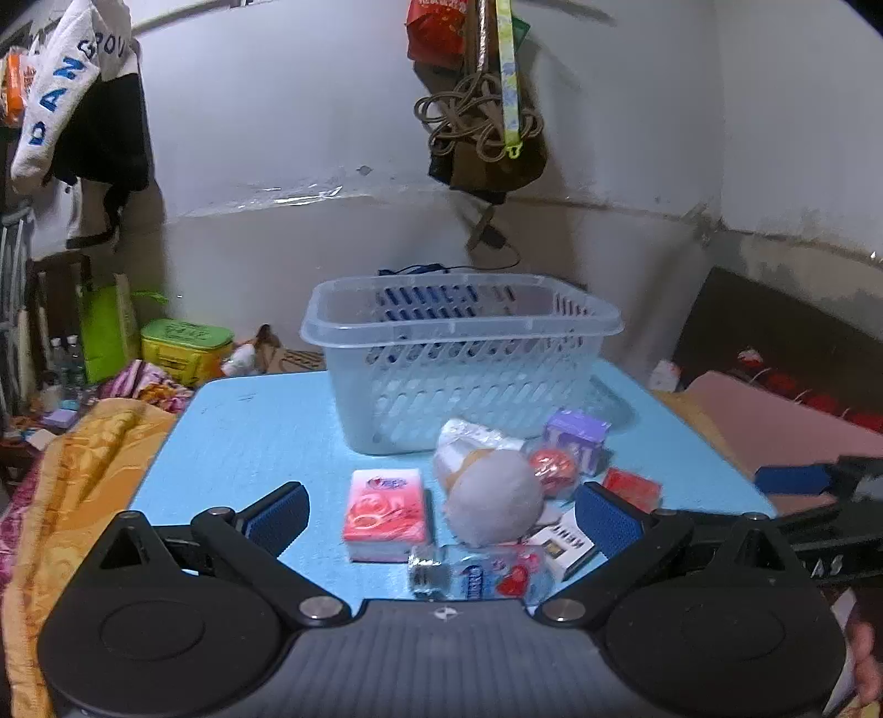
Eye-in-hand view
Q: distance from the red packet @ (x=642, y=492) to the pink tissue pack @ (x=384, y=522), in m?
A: About 0.196 m apart.
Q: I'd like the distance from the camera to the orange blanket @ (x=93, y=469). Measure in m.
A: Maybe 0.595 m.
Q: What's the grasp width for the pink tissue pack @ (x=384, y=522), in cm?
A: Roughly 5.4 cm.
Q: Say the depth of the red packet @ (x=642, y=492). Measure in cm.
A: It's roughly 28.7 cm from the lens.
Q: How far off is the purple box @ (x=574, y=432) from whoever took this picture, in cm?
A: That's 33.8 cm.
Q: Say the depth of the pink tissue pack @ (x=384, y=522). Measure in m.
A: That's 0.256 m.
